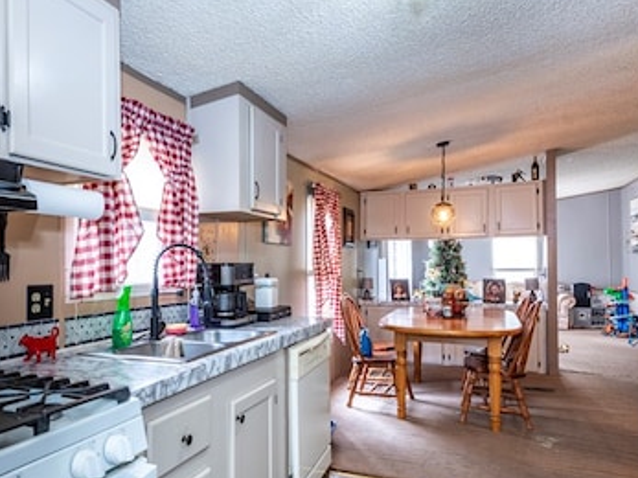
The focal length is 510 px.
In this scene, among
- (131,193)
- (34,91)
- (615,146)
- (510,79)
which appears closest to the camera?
(34,91)

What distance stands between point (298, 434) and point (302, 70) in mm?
1819

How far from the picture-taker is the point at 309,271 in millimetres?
4853

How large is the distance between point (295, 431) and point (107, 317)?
100 centimetres

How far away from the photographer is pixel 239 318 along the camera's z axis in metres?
2.54

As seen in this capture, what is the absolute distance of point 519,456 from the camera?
3.21 metres

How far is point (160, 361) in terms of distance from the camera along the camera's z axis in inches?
60.4

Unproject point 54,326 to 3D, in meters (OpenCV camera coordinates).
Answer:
(-0.96, 0.32, 1.70)

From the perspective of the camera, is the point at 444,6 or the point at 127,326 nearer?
the point at 127,326

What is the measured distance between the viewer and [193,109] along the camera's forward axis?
275 centimetres

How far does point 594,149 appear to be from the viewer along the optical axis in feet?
20.7

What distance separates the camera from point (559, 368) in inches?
238

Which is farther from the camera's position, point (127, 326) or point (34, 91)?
point (127, 326)

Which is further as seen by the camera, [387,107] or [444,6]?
[387,107]

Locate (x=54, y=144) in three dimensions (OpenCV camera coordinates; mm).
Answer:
(-791, -279, 1455)

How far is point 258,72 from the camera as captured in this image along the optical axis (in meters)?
2.65

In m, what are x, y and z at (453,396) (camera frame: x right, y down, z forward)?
(1.21, 1.47, 4.73)

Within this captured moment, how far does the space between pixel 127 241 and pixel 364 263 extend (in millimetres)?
4864

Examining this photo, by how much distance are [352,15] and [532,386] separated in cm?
416

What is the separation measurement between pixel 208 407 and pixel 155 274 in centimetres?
74

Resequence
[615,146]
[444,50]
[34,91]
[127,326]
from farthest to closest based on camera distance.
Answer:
[615,146] > [444,50] > [127,326] > [34,91]

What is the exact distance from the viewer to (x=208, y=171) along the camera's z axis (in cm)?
271

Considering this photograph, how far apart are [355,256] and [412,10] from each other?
4.33m
